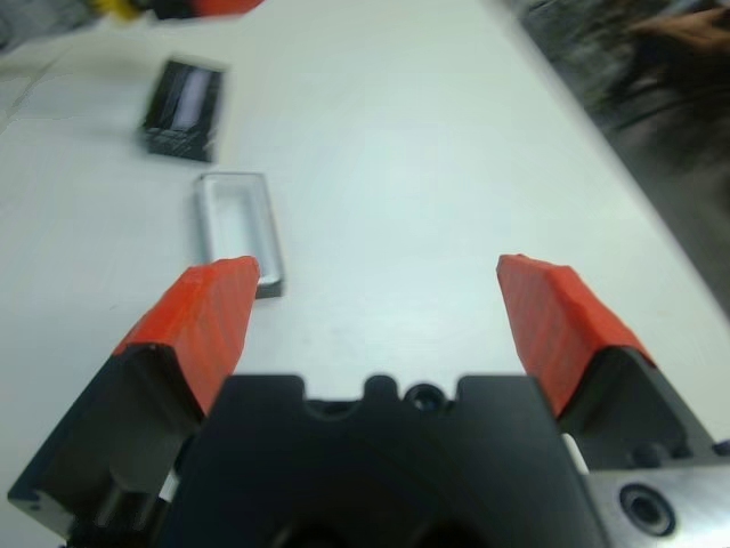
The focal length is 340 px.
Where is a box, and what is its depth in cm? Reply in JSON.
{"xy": [237, 228], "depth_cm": 26.7}
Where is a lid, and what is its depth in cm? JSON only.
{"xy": [186, 106], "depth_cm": 28.1}
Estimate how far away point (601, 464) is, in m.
0.075
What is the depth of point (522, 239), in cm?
38.7
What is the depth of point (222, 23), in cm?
39.0
